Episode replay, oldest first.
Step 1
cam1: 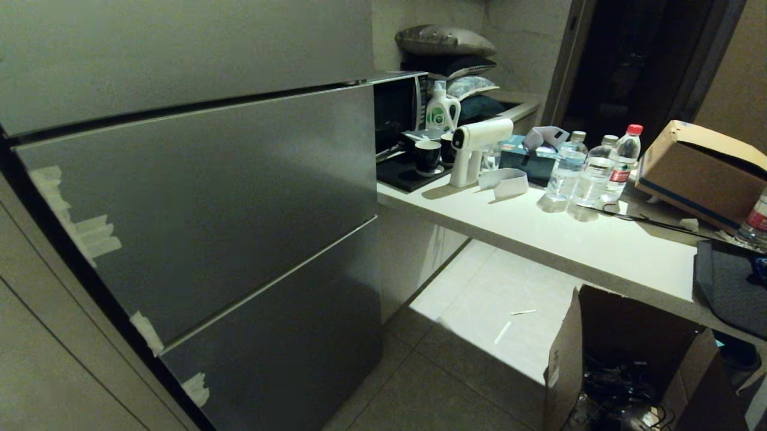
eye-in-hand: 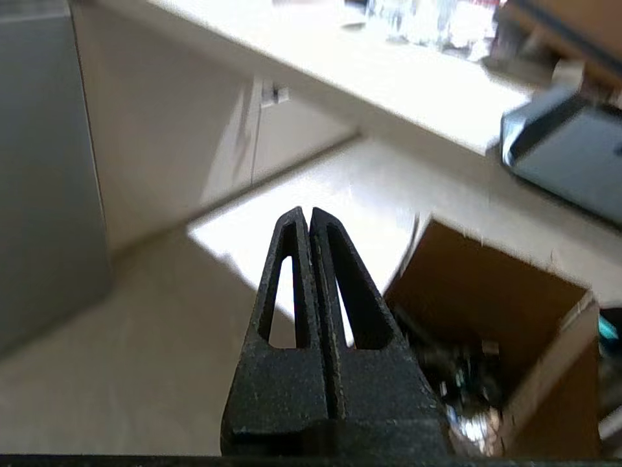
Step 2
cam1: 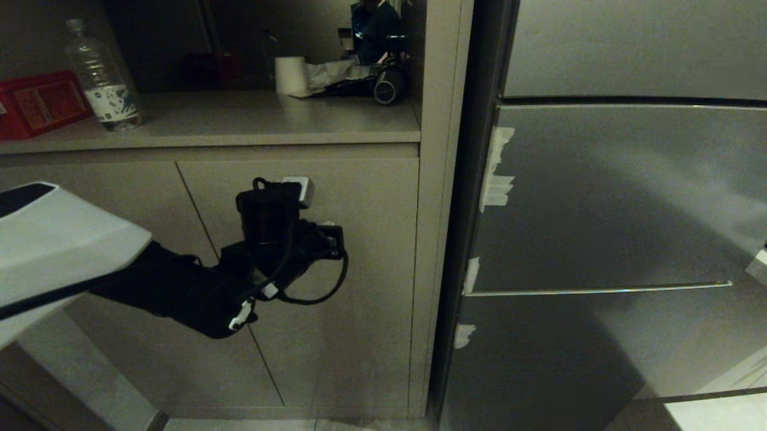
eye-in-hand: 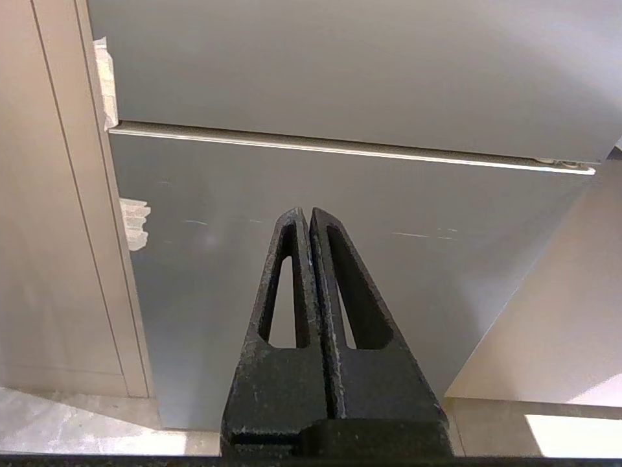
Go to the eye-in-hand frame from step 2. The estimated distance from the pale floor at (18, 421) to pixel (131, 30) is 92.3 centimetres.
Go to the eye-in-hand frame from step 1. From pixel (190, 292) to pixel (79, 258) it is 34.2 centimetres.
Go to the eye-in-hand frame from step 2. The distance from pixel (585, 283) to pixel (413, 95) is 66.3 centimetres.
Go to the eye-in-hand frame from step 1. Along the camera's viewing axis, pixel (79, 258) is 98.5 centimetres out.
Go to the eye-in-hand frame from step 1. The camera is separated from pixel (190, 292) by 122.6 centimetres.
